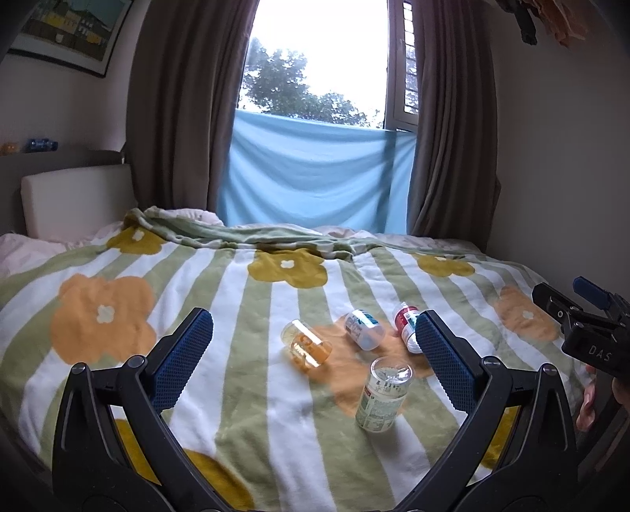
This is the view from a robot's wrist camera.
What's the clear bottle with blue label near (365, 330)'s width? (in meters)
around 0.06 m

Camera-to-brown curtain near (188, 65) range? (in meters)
around 0.79 m

